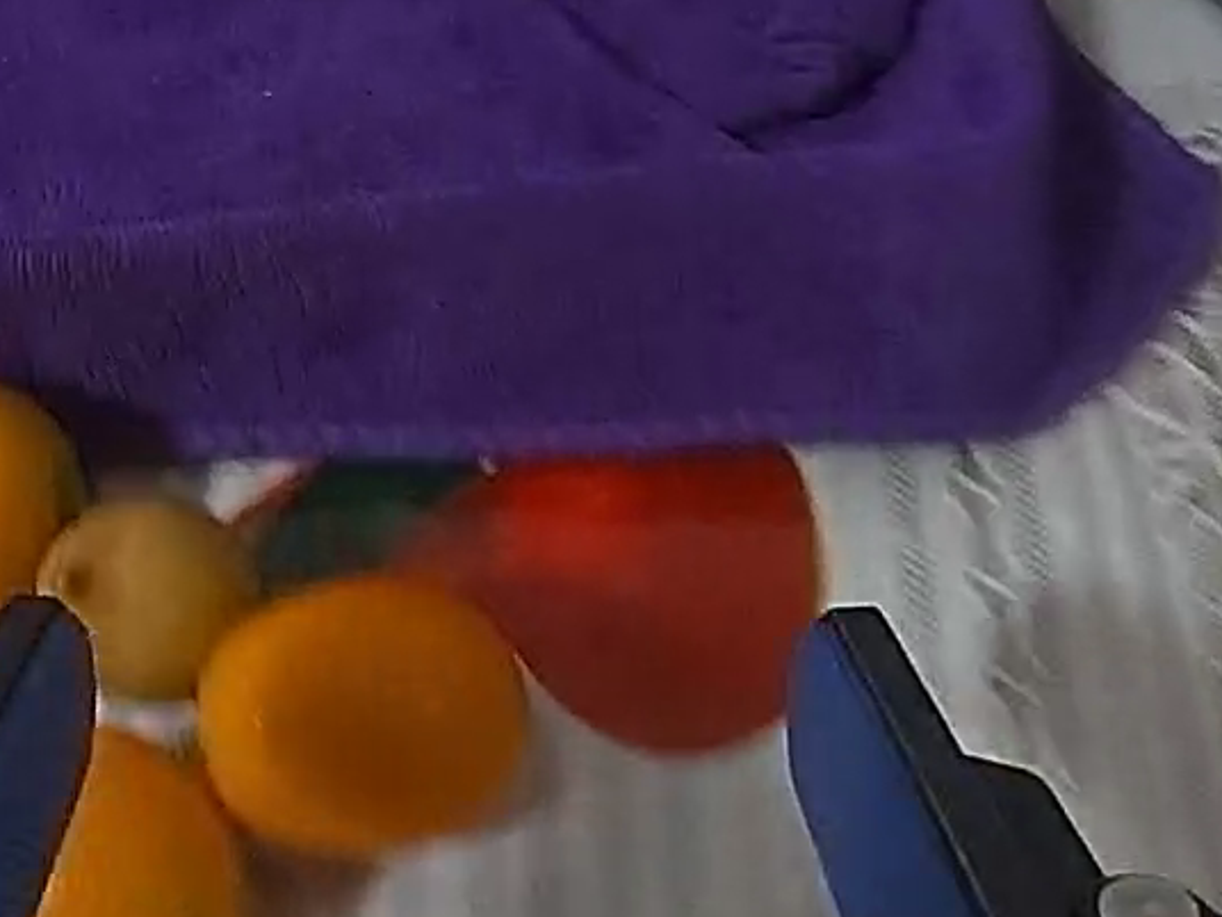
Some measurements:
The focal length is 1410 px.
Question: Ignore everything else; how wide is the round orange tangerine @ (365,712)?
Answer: 3.6 centimeters

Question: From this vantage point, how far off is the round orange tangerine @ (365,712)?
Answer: 14.4 centimeters

